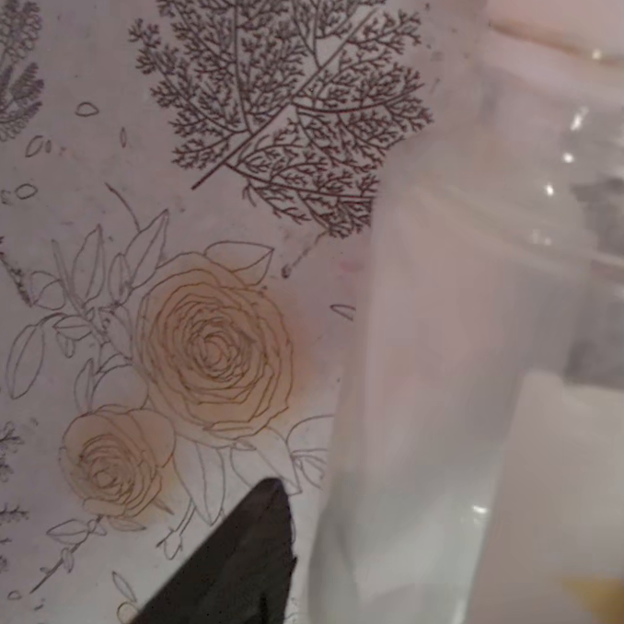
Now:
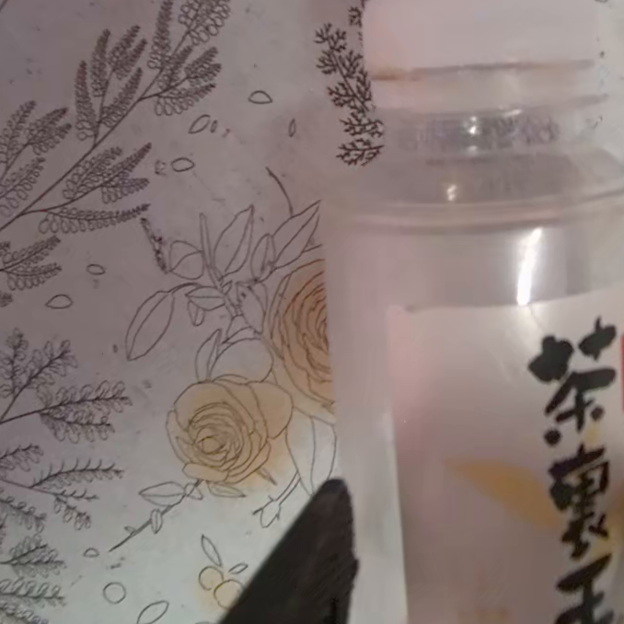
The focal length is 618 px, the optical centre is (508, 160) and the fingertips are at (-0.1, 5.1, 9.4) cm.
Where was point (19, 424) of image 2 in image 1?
out of view
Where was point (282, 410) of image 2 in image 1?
[165, 436]
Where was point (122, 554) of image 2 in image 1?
[43, 595]
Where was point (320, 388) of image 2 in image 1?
[199, 411]
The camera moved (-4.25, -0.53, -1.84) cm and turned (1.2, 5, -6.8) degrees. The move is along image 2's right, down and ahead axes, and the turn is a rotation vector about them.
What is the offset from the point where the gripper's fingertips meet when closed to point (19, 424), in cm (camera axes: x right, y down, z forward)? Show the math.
Same point in image 1: out of view, so can't triangulate
Depth ≈ 15.9 cm
Right of the camera ≈ -12.6 cm
Down from the camera ≈ 6.3 cm
Offset = (right, down, depth) - fingertips = (-12.6, 6.3, 15.9) - (-0.1, 5.1, 9.4) = (-12.5, 1.2, 6.5) cm
Between the fingers? no
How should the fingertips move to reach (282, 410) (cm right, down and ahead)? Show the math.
Same point in image 1: (165, 436)
Lens distortion: small
Corrected for the turn = (165, 436) rotated by (-1.2, -5, 6.8) degrees = (53, 419)
Shift in x = 53 - 282 = -229 px
Pixels from centre = 53 - 508 = -455 px
Depth = (focal length · move right - pixels from centre · move ahead) / shift = (618 · (-4.25) - (-455) · (-1.84)) / (-229) = (-2626.5 - 837.2) / (-229) = -3463.7 / (-229) = 15.1 cm
Right of the camera ≈ -5.6 cm
Down from the camera ≈ 5.7 cm
Offset = (right, down, depth) - fingertips = (-5.6, 5.7, 15.1) - (-0.1, 5.1, 9.4) = (-5.5, 0.6, 5.7) cm
Between the fingers? no
